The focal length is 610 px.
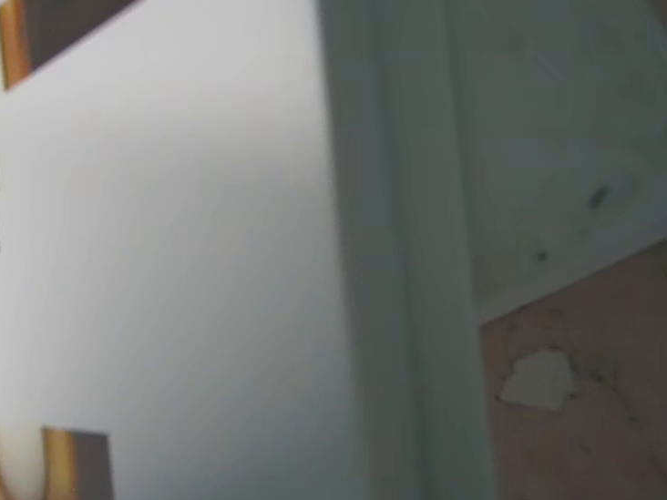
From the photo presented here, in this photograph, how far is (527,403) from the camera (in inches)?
4.49

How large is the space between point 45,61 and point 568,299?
8.6 cm

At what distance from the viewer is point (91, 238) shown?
0.066 m

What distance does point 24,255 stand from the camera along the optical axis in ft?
0.237

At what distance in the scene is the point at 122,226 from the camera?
2.50 inches

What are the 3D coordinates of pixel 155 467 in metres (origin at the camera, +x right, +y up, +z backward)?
(-0.019, -0.022, -0.062)

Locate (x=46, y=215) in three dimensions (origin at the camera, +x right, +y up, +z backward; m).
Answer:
(-0.035, 0.004, -0.070)

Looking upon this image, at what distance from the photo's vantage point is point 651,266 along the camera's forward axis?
0.105m

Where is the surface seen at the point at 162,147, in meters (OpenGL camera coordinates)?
(-0.017, 0.009, -0.061)

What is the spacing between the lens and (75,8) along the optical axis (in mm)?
67

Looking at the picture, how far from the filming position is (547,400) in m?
0.113

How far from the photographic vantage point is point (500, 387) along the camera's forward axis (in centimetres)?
11.6

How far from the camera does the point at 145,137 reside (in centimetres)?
6.2
